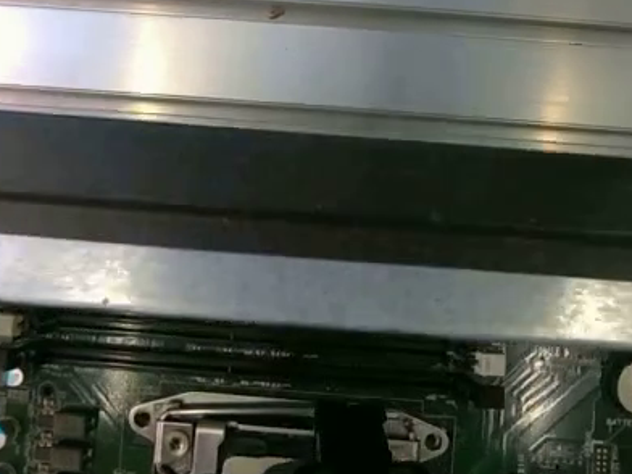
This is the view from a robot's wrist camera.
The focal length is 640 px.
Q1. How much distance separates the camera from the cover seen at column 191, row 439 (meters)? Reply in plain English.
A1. In camera coordinates, the cover seen at column 191, row 439 has a depth of 0.206 metres.

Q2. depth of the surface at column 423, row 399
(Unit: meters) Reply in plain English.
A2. Relative to the camera, the surface at column 423, row 399 sits at a depth of 0.210 metres.

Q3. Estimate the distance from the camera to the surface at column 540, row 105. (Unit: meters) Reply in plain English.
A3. The range from the camera to the surface at column 540, row 105 is 0.236 metres.

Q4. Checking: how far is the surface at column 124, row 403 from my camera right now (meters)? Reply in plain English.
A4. The estimated depth of the surface at column 124, row 403 from the camera is 0.210 metres.

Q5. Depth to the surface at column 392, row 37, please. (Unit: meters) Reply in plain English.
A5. Looking through the camera, the surface at column 392, row 37 is about 0.236 metres away.

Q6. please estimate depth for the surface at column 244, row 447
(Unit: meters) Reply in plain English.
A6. Looking through the camera, the surface at column 244, row 447 is about 0.205 metres away.

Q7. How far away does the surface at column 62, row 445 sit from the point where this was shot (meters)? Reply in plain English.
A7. From where the picture was taken, the surface at column 62, row 445 is about 0.207 metres away.

